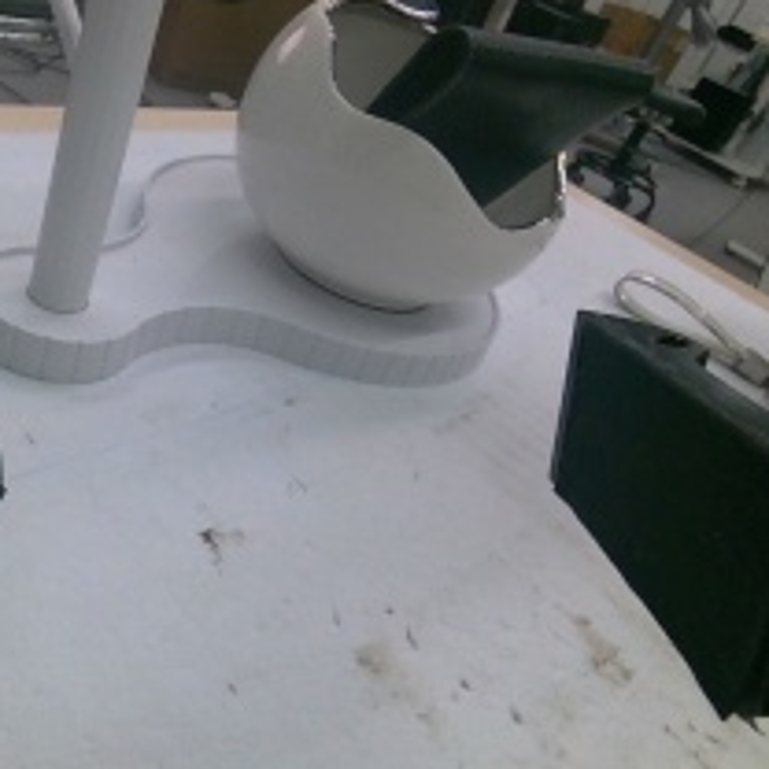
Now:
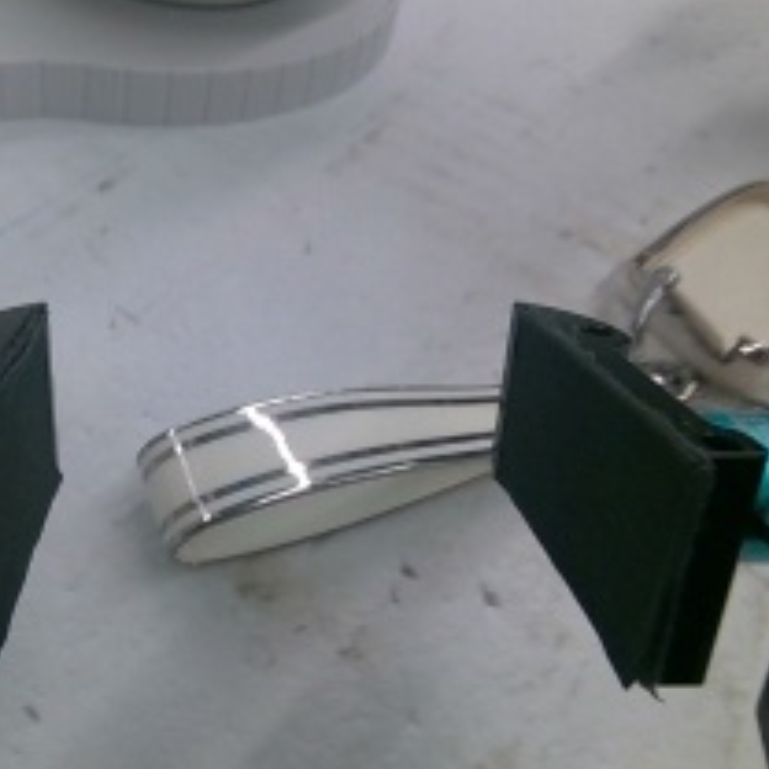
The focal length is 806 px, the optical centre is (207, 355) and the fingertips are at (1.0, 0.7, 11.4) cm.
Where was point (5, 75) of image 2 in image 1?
[241, 317]
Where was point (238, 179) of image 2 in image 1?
[375, 420]
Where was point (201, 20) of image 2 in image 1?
[363, 314]
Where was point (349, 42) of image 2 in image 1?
[458, 352]
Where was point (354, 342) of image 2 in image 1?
[442, 540]
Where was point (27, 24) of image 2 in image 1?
[254, 289]
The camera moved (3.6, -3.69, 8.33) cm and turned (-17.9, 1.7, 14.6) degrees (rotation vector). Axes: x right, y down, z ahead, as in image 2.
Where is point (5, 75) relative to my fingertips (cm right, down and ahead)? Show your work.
Match in image 1: (241, 317)
Lens distortion: small
Without the rotation = (241, 317) rotated by (17.9, -1.7, -14.6) degrees = (174, 50)
Parallax in x = 174 − 5 = 169 px
Pixels from centre = 174 − 207 = -33 px
Depth = (focal length × move right − pixels from centre × move ahead) / parallax = (806 × 3.6 − (-33) × 8.33) / 169 = (2901.6 − (-274.89)) / 169 = 3176.49 / 169 = 18.8 cm
Right of the camera = (x − centre x) × depth / focal length = (5 − 207) × 18.8 / 806 = -4.7 cm
Down from the camera = (y − centre y) × depth / focal length = (75 − 355) × 18.8 / 806 = -6.5 cm
Offset = (right, down, depth) − fingertips = (-4.7, -6.5, 18.8) − (1.0, 0.7, 11.4) = (-5.7, -7.2, 7.4) cm
Between the fingers? no
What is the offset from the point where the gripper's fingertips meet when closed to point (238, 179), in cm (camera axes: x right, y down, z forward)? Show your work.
Match in image 1: (375, 420)
Lens distortion: small
Without the rotation = (375, 420) rotated by (17.9, -1.7, -14.6) degrees = (334, 124)
Parallax in x = 334 − 238 = 96 px
Pixels from centre = 334 − 207 = 127 px
Depth = (focal length × move right − pixels from centre × move ahead) / parallax = (806 × 3.6 − 127 × 8.33) / 96 = (2901.6 − 1057.91) / 96 = 1843.69 / 96 = 19.2 cm
Right of the camera = (x − centre x) × depth / focal length = (238 − 207) × 19.2 / 806 = 0.7 cm
Down from the camera = (y − centre y) × depth / focal length = (179 − 355) × 19.2 / 806 = -4.2 cm
Offset = (right, down, depth) − fingertips = (0.7, -4.2, 19.2) − (1.0, 0.7, 11.4) = (-0.3, -4.9, 7.8) cm
Between the fingers? no
